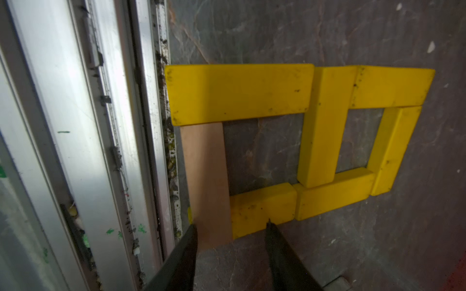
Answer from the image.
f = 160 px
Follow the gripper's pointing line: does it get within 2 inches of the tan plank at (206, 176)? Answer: Yep
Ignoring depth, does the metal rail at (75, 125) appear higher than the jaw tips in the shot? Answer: Yep
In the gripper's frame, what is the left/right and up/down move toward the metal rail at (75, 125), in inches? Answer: Left by 3.4 inches; up by 2.2 inches
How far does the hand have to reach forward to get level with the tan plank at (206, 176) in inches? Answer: 0.9 inches
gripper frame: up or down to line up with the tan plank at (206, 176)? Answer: Up
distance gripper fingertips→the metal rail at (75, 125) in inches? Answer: 4.1 inches
